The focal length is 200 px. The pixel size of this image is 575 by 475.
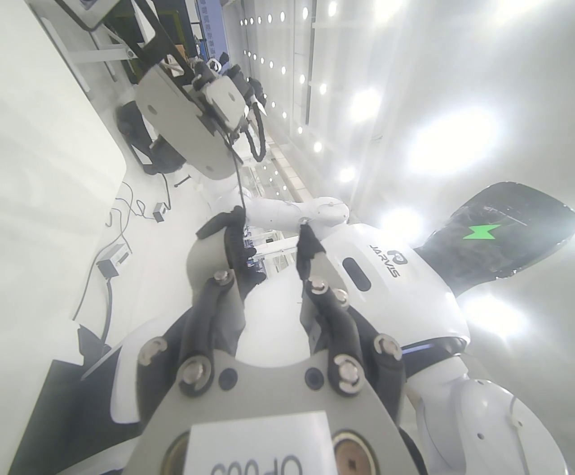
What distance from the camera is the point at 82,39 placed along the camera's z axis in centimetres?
167.9

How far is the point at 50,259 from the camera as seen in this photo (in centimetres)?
31.2

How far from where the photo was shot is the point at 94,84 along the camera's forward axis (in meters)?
1.720

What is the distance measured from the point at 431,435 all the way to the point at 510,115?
4.030 m

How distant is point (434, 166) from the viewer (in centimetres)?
348.1

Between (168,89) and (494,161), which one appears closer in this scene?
(168,89)

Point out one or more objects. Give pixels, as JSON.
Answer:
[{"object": "thin black zip tie", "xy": [241, 188]}]

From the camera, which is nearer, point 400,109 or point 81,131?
point 81,131

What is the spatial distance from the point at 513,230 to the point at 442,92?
408.2cm

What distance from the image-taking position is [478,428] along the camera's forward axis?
25.4cm

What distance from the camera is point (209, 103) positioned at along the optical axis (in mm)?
99

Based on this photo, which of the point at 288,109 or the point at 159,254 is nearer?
the point at 159,254

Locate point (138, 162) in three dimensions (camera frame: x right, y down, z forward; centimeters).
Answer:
(-151.6, -80.9, 220.1)

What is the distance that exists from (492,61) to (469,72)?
9.13 inches

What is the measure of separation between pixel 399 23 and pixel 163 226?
4862 millimetres

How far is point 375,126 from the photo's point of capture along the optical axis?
4.170 meters

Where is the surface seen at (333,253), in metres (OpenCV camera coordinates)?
(0.118, 0.036, 0.410)

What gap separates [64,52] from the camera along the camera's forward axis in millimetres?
1421
